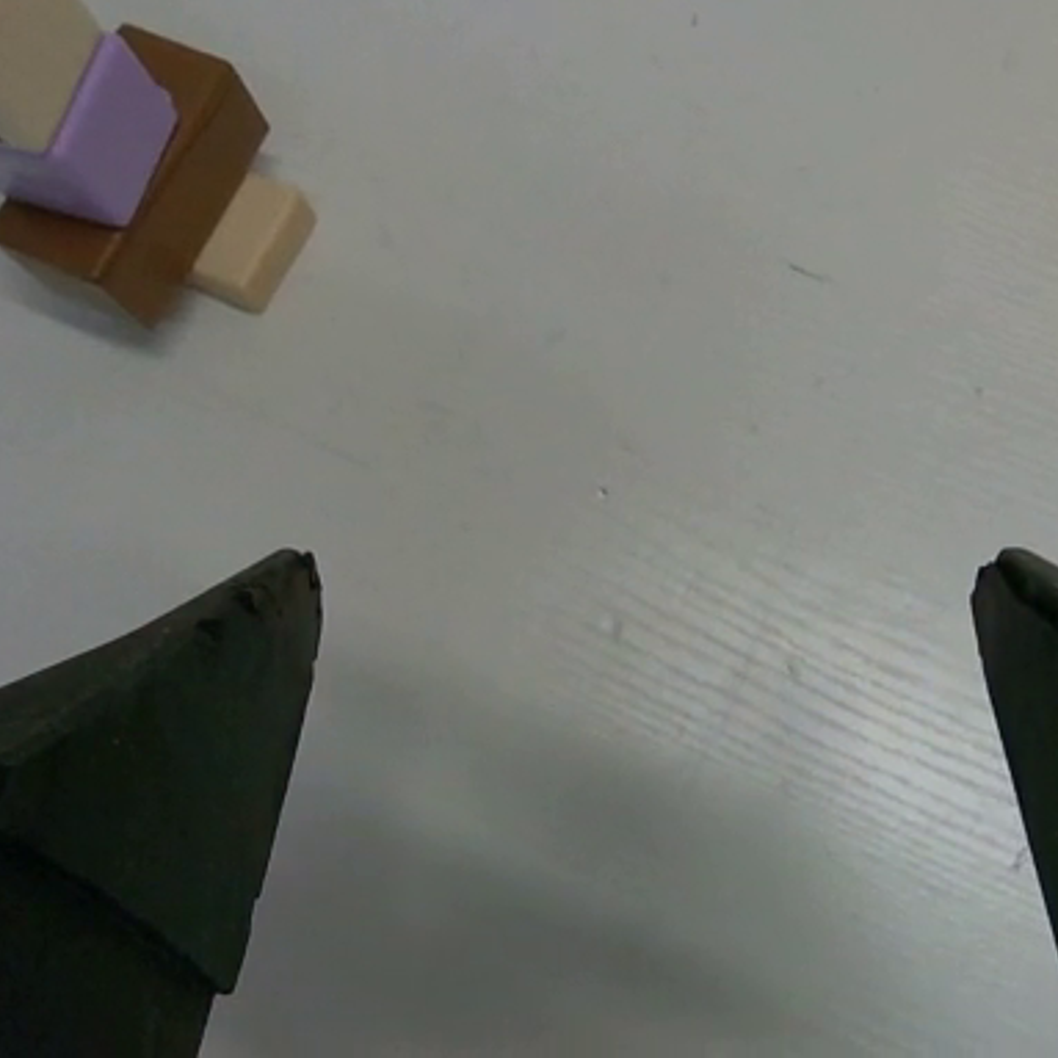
What's the actual width across the pale tan block near (x=263, y=230) in cm?
1.9 cm
The smooth dark brown block near (x=133, y=269) is how far from the camera?
[1] 23.6 cm [2] 39.9 cm [3] 13.9 cm
[1]
If you measured the pale tan block near (x=263, y=230) with a tape, what would you get along its longest side?
[1] 3.2 cm [2] 1.6 cm
[1]
How far back from the lens is the pale tan block near (x=263, y=230)?
[1] 26.3 cm [2] 71.3 cm [3] 43.3 cm [4] 117.4 cm
[1]
Estimate how far from the lens the purple block near (x=114, y=131) is.
[1] 45.0 cm [2] 21.5 cm
[2]
